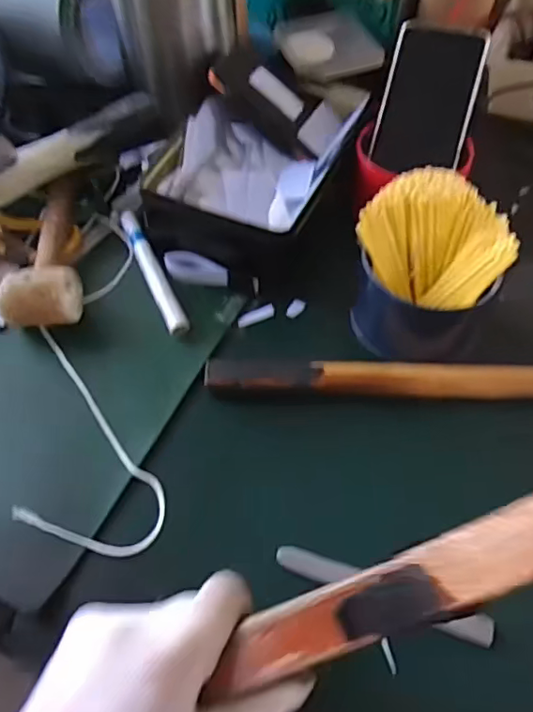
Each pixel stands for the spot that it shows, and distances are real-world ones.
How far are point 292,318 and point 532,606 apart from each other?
0.864 ft

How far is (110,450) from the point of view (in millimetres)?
401

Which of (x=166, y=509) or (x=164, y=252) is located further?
(x=164, y=252)

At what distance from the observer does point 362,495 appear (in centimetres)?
43.9

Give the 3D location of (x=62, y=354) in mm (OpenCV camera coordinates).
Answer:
(-163, -1, 451)

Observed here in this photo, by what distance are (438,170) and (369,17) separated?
1.169ft

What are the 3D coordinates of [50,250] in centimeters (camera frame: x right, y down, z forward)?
(-18.3, -8.9, 47.7)

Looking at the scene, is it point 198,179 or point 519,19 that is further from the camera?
point 519,19

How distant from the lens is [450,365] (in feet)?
1.370

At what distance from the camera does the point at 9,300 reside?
434 mm

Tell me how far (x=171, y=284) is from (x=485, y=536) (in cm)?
32.8

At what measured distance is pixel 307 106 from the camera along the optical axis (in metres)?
0.552

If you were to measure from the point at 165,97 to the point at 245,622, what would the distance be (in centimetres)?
51.9

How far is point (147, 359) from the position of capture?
439mm

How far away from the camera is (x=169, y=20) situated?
1.766 ft

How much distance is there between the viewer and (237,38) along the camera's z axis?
1.946 feet

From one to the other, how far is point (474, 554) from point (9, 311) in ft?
1.225

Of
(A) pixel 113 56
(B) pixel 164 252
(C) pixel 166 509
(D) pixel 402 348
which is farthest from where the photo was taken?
(A) pixel 113 56

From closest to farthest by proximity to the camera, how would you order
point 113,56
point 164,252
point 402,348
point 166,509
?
point 166,509
point 402,348
point 164,252
point 113,56

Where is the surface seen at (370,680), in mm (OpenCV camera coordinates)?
(61, 191, 331)

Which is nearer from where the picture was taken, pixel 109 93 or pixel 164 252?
pixel 164 252

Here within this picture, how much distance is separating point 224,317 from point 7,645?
0.271 metres

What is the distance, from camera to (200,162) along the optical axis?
0.525 meters
